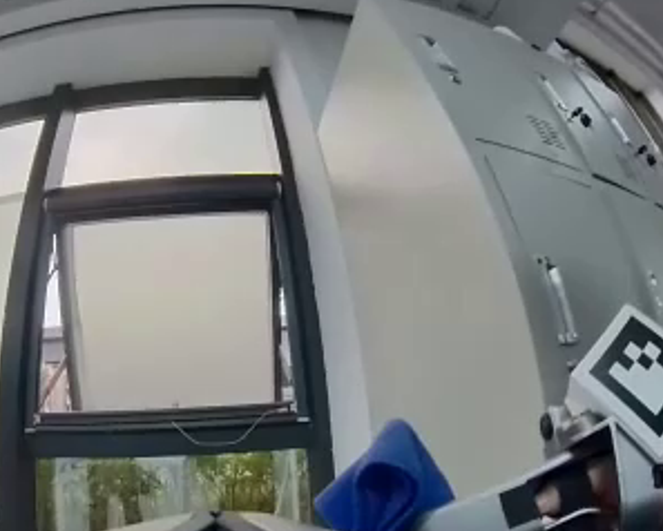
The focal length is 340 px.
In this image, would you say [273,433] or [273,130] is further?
[273,130]

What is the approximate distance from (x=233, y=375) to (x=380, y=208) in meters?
0.776

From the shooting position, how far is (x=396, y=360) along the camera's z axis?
1.996 ft

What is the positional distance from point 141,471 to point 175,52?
1.695m

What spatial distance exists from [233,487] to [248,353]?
0.472 metres

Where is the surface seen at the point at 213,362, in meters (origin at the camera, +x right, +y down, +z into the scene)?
(-0.405, 0.333, 1.091)

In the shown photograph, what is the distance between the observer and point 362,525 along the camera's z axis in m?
0.156

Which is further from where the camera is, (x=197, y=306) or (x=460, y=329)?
(x=197, y=306)

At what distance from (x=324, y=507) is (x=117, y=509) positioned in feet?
3.353

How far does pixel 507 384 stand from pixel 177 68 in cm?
169.8

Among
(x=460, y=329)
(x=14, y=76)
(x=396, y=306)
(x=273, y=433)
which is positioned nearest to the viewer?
(x=460, y=329)

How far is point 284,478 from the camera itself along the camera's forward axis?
3.023 feet

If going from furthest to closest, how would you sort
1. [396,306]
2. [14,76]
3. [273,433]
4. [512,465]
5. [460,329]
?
1. [14,76]
2. [273,433]
3. [396,306]
4. [460,329]
5. [512,465]

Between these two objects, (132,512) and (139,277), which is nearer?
(132,512)

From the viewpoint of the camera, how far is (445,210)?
502 millimetres

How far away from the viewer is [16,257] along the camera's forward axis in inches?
30.82

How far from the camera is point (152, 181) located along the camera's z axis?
1103mm

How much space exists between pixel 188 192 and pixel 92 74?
83.7 cm

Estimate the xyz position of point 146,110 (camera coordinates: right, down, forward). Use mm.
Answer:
(-774, -749, 1371)

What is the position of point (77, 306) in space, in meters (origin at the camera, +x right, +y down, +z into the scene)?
(-0.896, 0.108, 0.976)

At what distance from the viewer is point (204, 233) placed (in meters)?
1.230

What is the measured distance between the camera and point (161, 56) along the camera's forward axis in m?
1.322

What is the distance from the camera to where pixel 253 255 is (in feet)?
4.163
